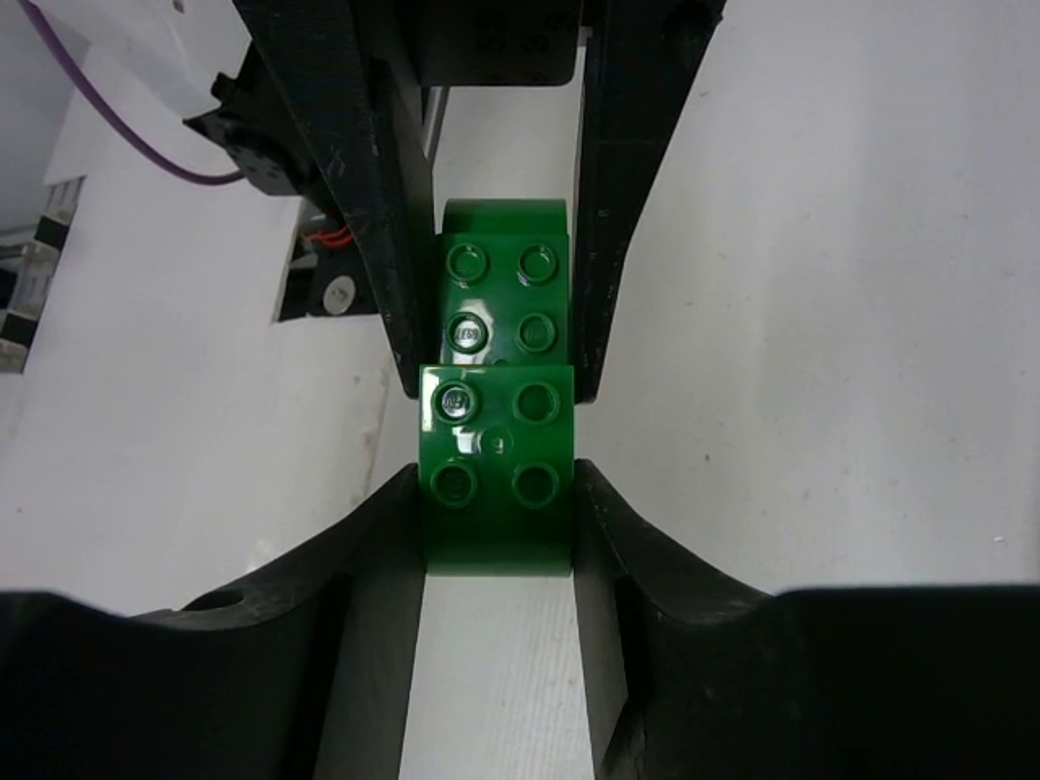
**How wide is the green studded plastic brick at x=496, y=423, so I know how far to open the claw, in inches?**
1.2 inches.

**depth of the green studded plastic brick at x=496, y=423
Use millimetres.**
132 millimetres.

